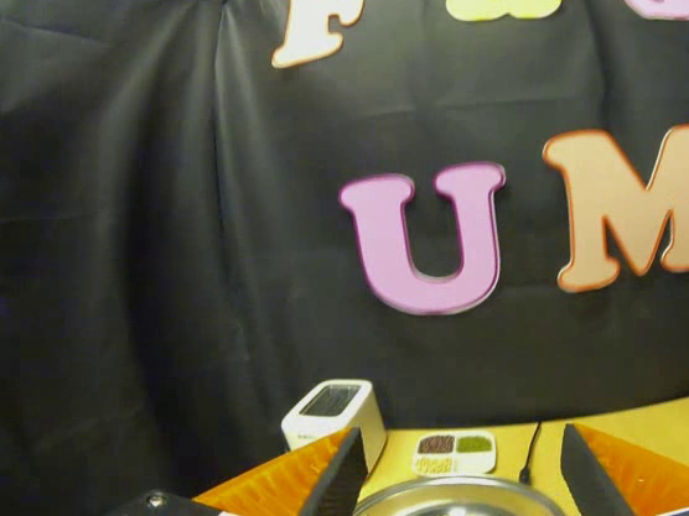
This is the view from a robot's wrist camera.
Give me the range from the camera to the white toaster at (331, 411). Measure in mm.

Looks like 619 mm.

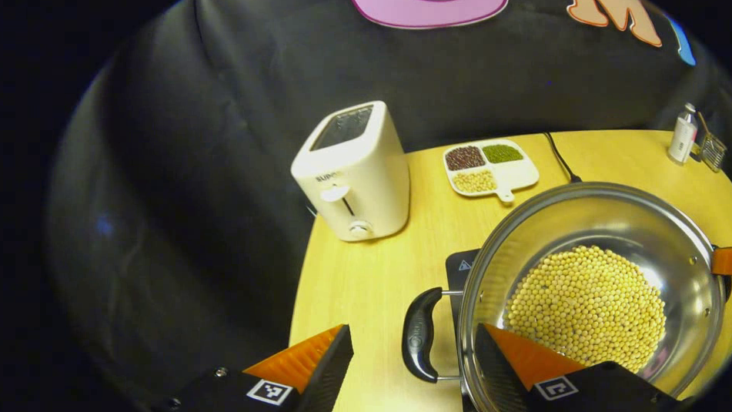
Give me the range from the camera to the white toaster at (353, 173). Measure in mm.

Looks like 275 mm.

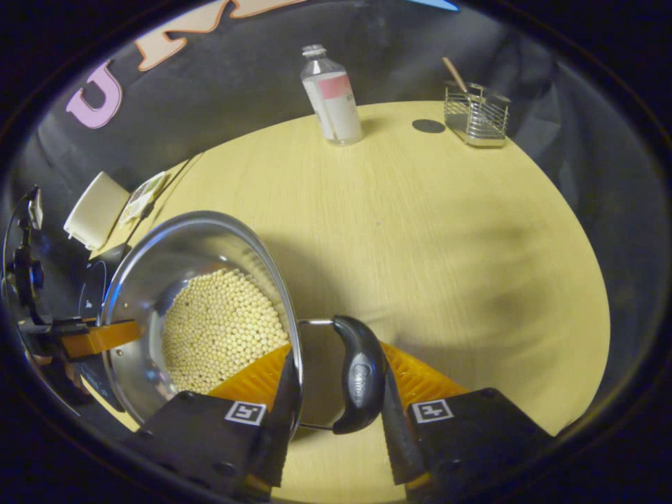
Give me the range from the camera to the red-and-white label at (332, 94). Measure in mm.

Looks like 229 mm.

